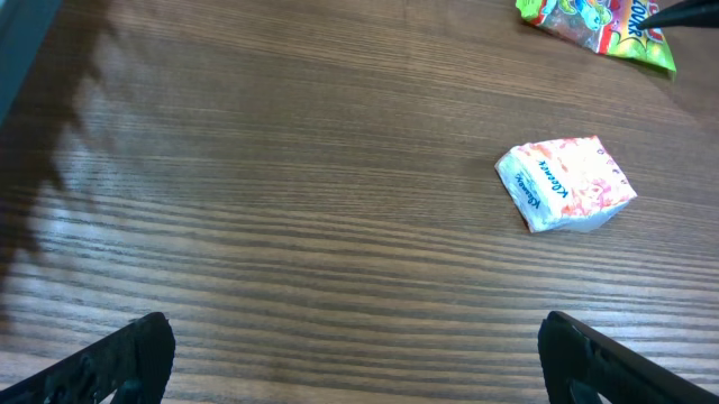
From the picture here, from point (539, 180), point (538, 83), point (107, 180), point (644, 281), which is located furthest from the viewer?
point (538, 83)

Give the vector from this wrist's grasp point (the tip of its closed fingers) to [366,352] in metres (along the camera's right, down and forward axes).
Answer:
(0.004, 0.045, 0.096)

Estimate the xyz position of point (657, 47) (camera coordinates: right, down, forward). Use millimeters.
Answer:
(278, -146, 338)

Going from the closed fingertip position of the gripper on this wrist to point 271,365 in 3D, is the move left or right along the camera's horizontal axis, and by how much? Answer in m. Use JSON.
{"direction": "left", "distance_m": 0.044}

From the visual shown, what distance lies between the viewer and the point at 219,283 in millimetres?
190

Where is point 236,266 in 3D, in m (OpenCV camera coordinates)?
(-0.067, 0.034, 0.195)

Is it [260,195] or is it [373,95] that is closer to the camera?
[260,195]

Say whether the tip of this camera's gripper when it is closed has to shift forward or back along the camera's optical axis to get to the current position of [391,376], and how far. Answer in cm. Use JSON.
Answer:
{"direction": "forward", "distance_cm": 9.4}

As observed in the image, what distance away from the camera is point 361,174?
0.766ft

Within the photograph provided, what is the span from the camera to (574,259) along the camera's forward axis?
0.241 m

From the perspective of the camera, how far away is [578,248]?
246 millimetres

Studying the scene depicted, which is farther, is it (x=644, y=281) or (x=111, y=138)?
(x=644, y=281)

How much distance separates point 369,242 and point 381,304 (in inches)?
1.42

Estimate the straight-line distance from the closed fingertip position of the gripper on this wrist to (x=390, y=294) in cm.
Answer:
11.4

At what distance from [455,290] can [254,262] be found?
0.117m

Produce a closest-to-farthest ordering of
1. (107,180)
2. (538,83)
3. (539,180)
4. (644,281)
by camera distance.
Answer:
(107,180) < (539,180) < (644,281) < (538,83)

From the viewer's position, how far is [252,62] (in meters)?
0.252

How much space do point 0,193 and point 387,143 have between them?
215 millimetres

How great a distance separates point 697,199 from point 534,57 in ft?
0.568

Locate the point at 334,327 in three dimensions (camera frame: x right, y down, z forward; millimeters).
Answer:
(-14, 66, 193)

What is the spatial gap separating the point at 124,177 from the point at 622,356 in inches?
9.02

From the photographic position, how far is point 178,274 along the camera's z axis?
187 millimetres

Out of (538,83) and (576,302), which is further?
(538,83)

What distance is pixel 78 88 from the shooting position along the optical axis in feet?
0.713

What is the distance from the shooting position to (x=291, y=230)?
0.687 ft

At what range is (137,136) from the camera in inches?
8.37

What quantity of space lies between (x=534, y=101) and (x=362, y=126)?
0.493ft
